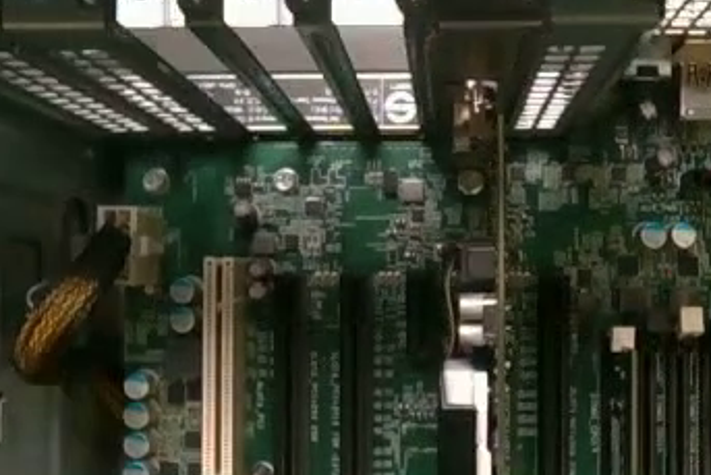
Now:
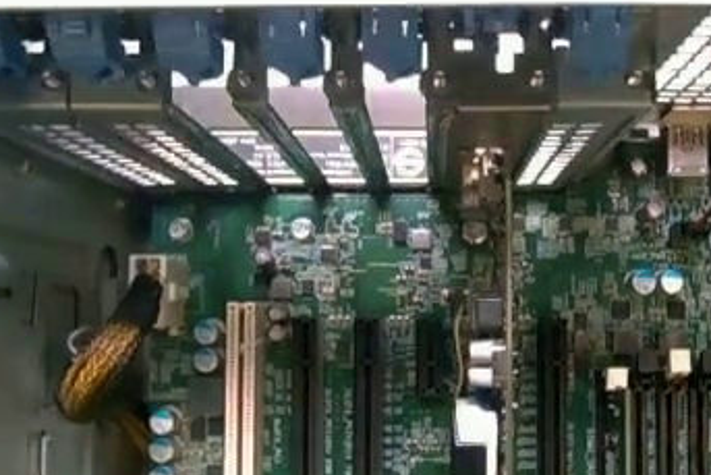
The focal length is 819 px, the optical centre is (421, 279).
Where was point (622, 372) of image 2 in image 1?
[629, 332]
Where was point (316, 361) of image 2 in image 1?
[300, 321]
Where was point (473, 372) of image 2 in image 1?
[463, 329]
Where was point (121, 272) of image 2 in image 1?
[91, 226]
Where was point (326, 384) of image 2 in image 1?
[311, 346]
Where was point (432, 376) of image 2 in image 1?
[424, 337]
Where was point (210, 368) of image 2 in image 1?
[187, 328]
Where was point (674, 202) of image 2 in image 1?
[687, 149]
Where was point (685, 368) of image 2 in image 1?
[697, 328]
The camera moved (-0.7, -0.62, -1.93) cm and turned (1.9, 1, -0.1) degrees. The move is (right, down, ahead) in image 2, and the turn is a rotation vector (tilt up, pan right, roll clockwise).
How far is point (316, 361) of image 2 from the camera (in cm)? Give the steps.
Same point in image 1: (300, 321)
Lens distortion: small
With the camera's turn undone = (300, 321) rotated by (-1.9, -1, 0.1) degrees = (285, 348)
Shift in x = 285 - 316 = -31 px
Pixels from centre = 285 - 421 = -136 px
Depth = (focal length · move right - pixels from centre · move ahead) / shift = (819 · (-0.7) - (-136) · (-1.93)) / (-31) = (-573.3 - 262.48) / (-31) = -835.78 / (-31) = 27.0 cm
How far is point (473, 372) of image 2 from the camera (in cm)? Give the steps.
Same point in image 1: (463, 329)
Lens distortion: small
With the camera's turn undone = (463, 329) rotated by (-1.9, -1, 0.1) degrees = (449, 356)
Shift in x = 449 - 473 = -24 px
Pixels from centre = 449 - 421 = 28 px
Depth = (focal length · move right - pixels from centre · move ahead) / shift = (819 · (-0.7) - 28 · (-1.93)) / (-24) = (-573.3 - (-54.04)) / (-24) = -519.26 / (-24) = 21.6 cm
